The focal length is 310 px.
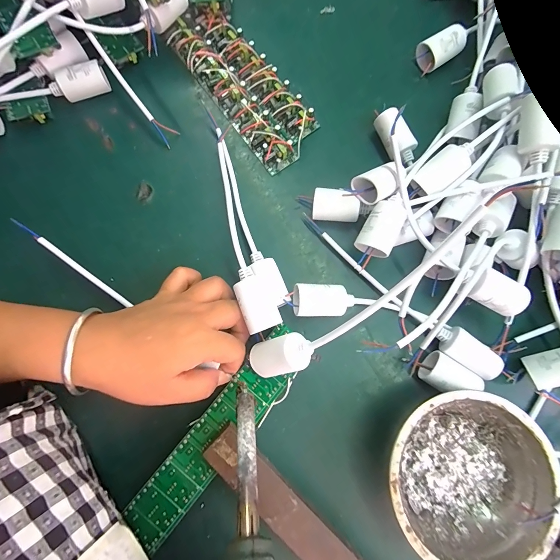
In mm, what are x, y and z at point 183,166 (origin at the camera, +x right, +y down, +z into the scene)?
(-96, -114, 312)

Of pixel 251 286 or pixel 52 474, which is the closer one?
pixel 52 474

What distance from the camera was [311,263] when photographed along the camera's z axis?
30.4 centimetres

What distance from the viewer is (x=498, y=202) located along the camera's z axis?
0.884 ft

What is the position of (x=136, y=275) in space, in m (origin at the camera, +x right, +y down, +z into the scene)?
(-0.135, -0.004, 0.294)

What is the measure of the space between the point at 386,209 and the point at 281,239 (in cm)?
10.0

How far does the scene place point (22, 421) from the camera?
0.186 metres

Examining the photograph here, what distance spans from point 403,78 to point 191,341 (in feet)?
1.152

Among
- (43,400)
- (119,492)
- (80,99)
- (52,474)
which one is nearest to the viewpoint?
(52,474)

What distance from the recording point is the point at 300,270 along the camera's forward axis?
0.302 m

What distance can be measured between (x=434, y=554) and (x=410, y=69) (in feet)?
1.454

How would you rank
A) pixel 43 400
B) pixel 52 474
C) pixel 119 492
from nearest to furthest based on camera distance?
pixel 52 474, pixel 43 400, pixel 119 492

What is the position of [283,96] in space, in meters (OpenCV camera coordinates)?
(0.003, -0.191, 0.325)

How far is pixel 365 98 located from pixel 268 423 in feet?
1.130

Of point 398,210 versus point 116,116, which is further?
point 116,116

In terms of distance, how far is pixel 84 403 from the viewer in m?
0.270

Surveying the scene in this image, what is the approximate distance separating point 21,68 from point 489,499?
576mm

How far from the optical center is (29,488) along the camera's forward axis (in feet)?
0.539

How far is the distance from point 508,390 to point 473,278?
0.123 meters

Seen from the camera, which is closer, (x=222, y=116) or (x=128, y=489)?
(x=128, y=489)

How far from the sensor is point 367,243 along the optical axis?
0.865ft

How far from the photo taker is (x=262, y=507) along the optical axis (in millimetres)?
239

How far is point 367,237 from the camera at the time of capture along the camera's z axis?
0.263 m
